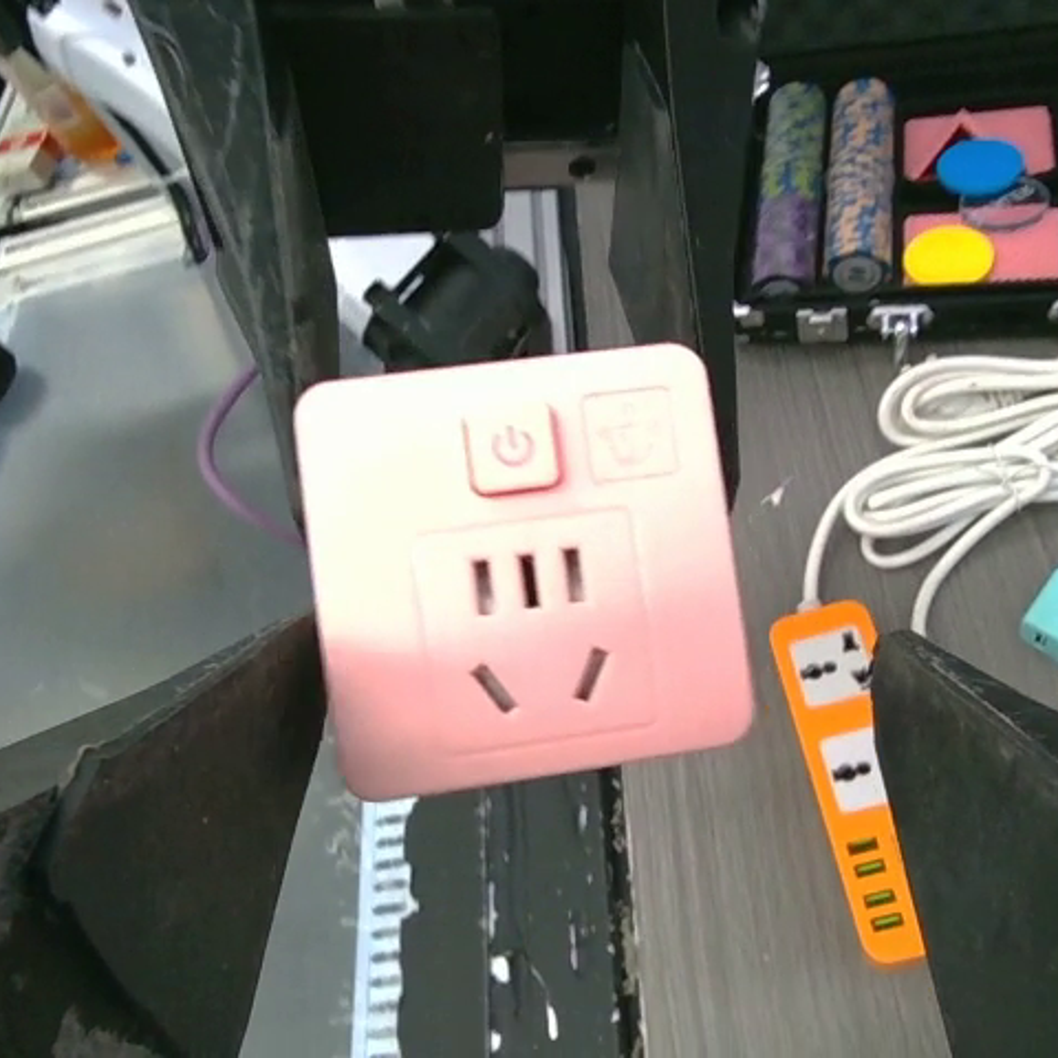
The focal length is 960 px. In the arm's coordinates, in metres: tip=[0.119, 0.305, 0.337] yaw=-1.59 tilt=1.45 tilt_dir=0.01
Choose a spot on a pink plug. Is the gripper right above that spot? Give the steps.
Pink plug: at (516, 508)
Going straight down, the gripper lands at: (595, 639)
Error right in the picture ≈ -0.005 m
Error up in the picture ≈ 0.008 m
Picture right, in the arm's axes = (cos(yaw), sin(yaw)) = (cos(-1.59), sin(-1.59)) = (-0.019, -1.000)
Picture up, in the arm's axes = (-sin(yaw), cos(yaw)) = (1.000, -0.019)
Move = error right × picture right + error up × picture up = -0.005 × (-0.019, -1.000) + 0.008 × (1.000, -0.019) = (0.008, 0.005) m
Target = tip + move = (0.119, 0.305) + (0.008, 0.005) = (0.127, 0.310) m
Length of the move = √(0.008² + 0.005²) = 0.009 m
Lined up (within 0.02 m)? 0.009 < 0.02, so yes
